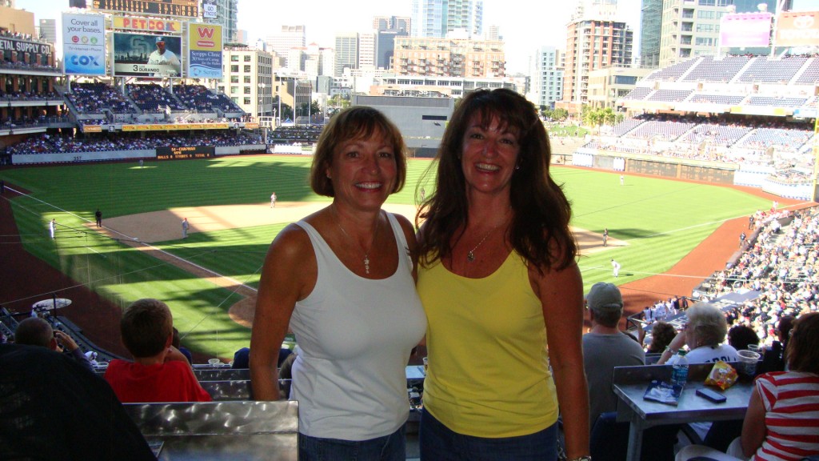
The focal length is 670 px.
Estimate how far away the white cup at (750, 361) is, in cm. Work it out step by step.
Edge pixels: (748, 349), (748, 376)
Physical size: about 15.2 cm
Apparent size = 376 - 349 = 27 px
Distance = focal length * physical size / apparent size = 670 * 15.2 / 27 = 377.2 cm
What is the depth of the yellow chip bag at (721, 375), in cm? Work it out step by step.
Edge pixels: (728, 363), (714, 388)
Physical size: about 15.9 cm
Apparent size = sqrt((728 - 714)^2 + (388 - 363)^2) = 29 px
Distance = focal length * physical size / apparent size = 670 * 15.9 / 29 = 367.3 cm
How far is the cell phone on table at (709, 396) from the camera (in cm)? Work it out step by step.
Edge pixels: (697, 389), (725, 401)
Physical size: about 16.5 cm
Apparent size = sqrt((725 - 697)^2 + (401 - 389)^2) = 30 px
Distance = focal length * physical size / apparent size = 670 * 16.5 / 30 = 368.5 cm
